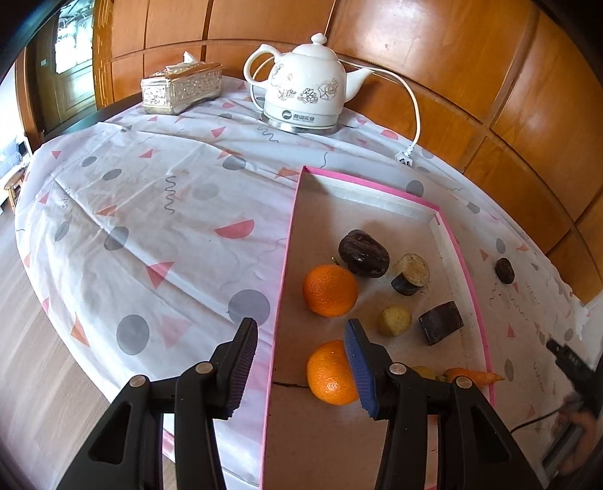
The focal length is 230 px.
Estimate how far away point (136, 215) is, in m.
0.194
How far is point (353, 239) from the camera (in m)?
0.187
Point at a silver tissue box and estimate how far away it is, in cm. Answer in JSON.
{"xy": [181, 87], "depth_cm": 32.8}
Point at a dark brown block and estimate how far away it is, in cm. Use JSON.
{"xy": [441, 322], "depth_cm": 15.5}
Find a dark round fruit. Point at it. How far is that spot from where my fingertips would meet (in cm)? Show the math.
Where the fingertips would meet: at (299, 323), depth ≈ 13.1 cm
Dark round fruit: at (363, 253), depth ≈ 17.7 cm
Forward = object depth - fingertip depth = 17.7 - 13.1 = 4.6 cm
Right of the fingertips ≈ 5.0 cm
Down from the fingertips ≈ -4.2 cm
Distance = √(forward² + right² + down²) = √(4.6² + 5.0² + (-4.2)²) = 8.0 cm
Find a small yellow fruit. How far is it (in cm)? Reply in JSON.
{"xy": [394, 320], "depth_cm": 15.8}
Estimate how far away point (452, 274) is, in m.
0.220
